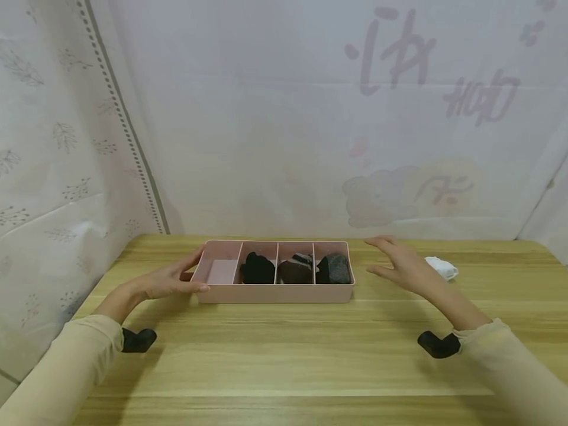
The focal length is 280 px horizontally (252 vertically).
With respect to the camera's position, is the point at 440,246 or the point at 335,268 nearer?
the point at 335,268

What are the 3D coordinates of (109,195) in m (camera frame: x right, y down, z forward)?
(-0.327, -0.037, 0.556)

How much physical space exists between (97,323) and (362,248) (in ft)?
1.684

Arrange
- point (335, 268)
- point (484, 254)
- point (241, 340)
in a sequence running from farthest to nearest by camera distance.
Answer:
point (484, 254) > point (335, 268) > point (241, 340)

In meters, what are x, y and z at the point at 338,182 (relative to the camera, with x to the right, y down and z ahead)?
(0.108, -0.066, 0.538)

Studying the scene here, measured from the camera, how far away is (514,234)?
63.3 cm

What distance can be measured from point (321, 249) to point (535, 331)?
1.373ft

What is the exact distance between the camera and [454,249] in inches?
25.16

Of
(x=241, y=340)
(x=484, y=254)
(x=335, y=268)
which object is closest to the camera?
(x=241, y=340)

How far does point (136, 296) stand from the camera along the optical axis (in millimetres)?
429

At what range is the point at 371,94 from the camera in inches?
17.05

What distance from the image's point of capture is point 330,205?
1.909ft

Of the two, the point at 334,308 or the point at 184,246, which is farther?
the point at 184,246

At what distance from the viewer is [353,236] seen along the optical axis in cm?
65.0

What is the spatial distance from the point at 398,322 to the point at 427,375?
95mm

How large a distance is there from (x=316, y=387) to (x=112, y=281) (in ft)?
1.396

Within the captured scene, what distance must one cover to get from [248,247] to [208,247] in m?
0.086

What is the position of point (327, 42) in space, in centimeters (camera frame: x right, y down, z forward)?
(6.2, -27.1, 39.1)

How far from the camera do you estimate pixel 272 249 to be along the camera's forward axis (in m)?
0.579

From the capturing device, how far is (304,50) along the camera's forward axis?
1.309ft

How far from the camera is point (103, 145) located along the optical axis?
521mm

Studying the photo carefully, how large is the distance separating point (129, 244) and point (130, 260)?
7.5 centimetres

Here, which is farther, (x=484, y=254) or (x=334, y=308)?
(x=484, y=254)
